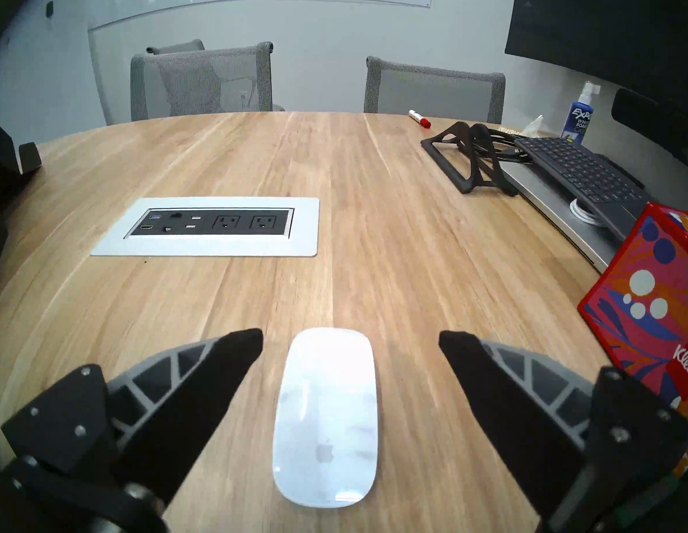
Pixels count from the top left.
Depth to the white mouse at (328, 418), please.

15.3 centimeters.

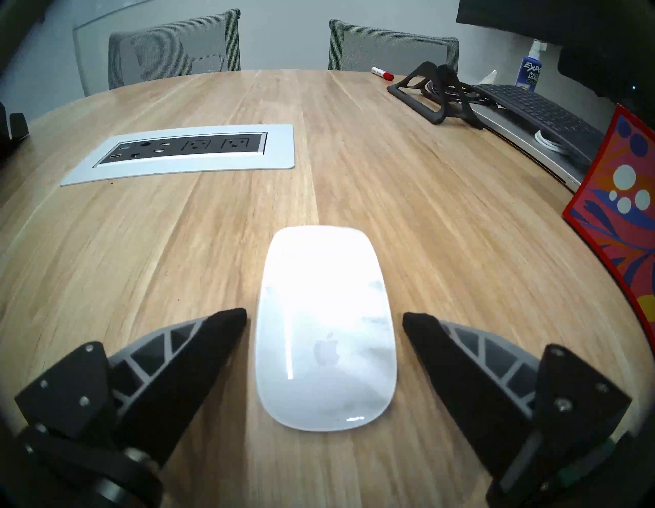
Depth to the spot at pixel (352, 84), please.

53.5 centimeters.

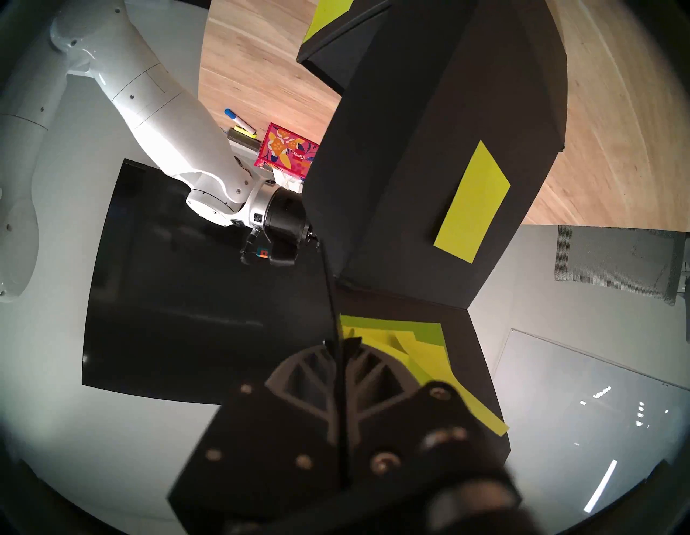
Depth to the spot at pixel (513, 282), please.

239.0 centimeters.

